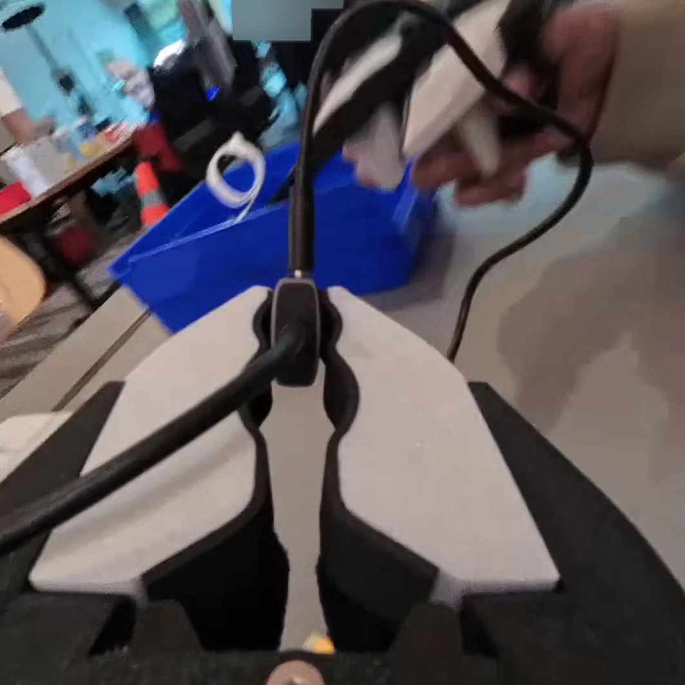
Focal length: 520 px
<question>Which object has the greater depth, point (642, 430) or point (321, 229)?</question>
<answer>point (321, 229)</answer>
<question>Is point (655, 304) more in the foreground than point (255, 105)? Return a boolean.</question>
<answer>True</answer>
<question>i need the depth for point (632, 477)
Give it in metres. Leave out the unit.</question>
<answer>0.223</answer>
<question>What's the camera's distance to point (156, 201), in metres? Leave out the unit.</question>
<answer>2.109</answer>
<question>How far off is point (675, 306) from whoever took this picture, in metres? Leave out the unit.</question>
<answer>0.287</answer>
